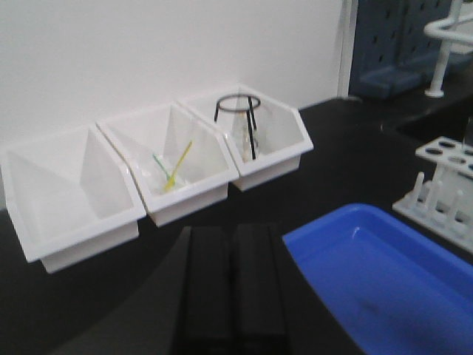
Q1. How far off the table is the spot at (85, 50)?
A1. approx. 23.7 cm

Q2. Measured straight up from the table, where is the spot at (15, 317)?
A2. approx. 0.0 cm

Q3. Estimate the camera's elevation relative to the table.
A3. approx. 38.1 cm

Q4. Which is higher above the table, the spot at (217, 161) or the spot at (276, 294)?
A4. the spot at (276, 294)

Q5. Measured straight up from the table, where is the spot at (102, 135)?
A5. approx. 10.8 cm

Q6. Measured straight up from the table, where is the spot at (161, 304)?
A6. approx. 31.3 cm

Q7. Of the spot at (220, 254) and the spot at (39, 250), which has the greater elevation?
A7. the spot at (220, 254)

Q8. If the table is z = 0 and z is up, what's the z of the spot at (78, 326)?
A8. approx. 0.0 cm

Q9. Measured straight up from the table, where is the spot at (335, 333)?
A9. approx. 30.9 cm

